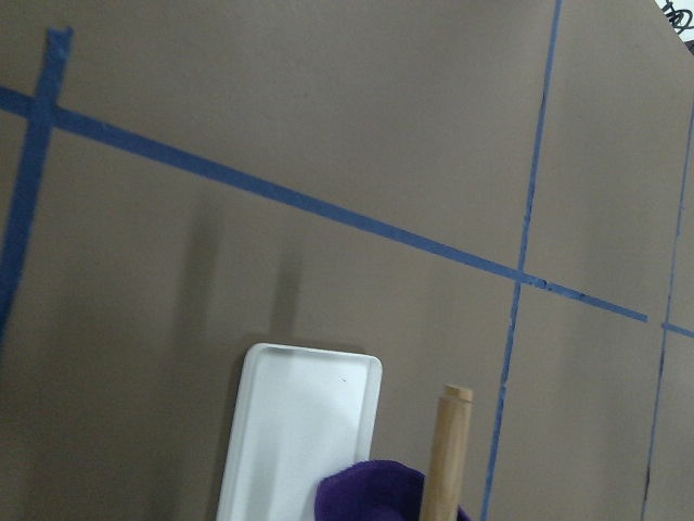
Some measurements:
Input: distance camera the spot at (435, 138)
Output: About 402 mm.
Input: closest to cam between the spot at (77, 367) and the spot at (600, 161)?
Output: The spot at (77, 367).
Input: Tell me the distance from the camera to the spot at (497, 204).
Output: About 459 mm.
Input: please estimate depth for the spot at (414, 206)
Output: About 391 mm.
Input: Is the separation between the spot at (654, 169) and the camera under 480 mm? (yes/no)
Output: No.
